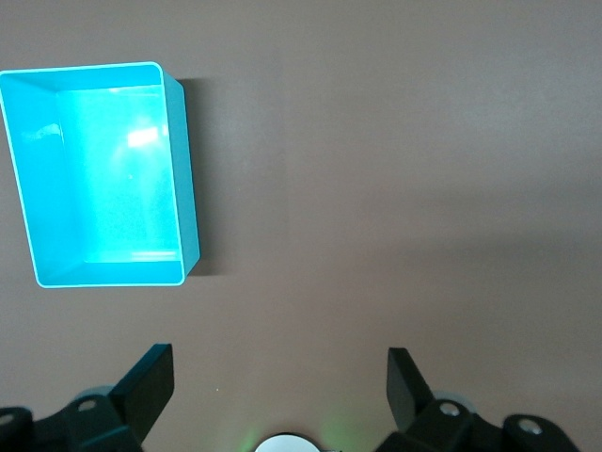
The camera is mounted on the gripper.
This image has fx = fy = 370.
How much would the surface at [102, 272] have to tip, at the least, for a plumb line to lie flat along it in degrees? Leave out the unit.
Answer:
5
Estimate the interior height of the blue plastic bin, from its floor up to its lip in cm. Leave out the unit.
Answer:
10.7
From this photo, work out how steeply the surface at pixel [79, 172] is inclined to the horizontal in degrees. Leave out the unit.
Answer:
4
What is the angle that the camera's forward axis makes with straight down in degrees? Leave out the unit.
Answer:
12
